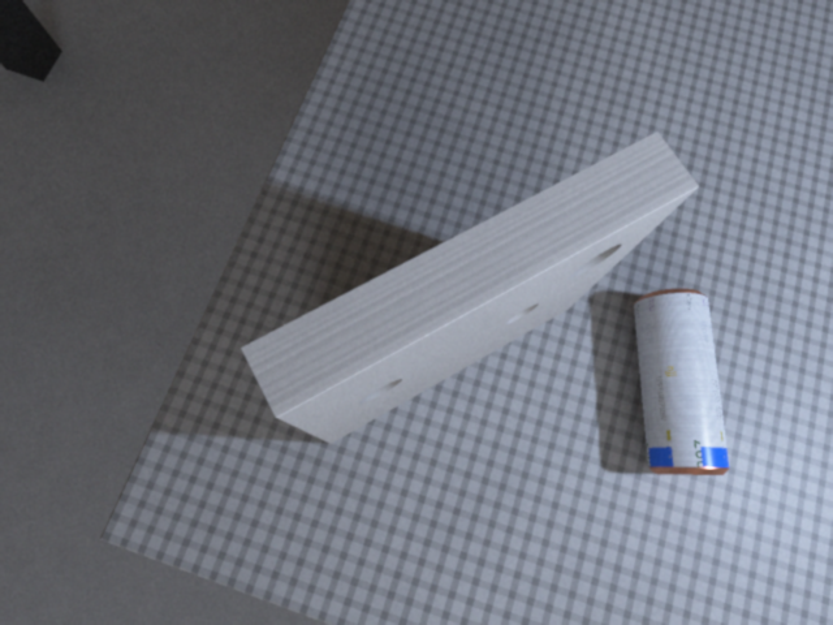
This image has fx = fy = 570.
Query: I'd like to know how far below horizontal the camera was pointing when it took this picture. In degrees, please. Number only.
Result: 74
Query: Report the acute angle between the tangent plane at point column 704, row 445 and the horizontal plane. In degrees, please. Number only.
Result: 1
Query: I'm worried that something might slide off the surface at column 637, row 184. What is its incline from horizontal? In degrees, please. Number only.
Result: 0
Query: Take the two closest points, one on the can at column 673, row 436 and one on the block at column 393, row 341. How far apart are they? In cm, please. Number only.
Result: 4.6
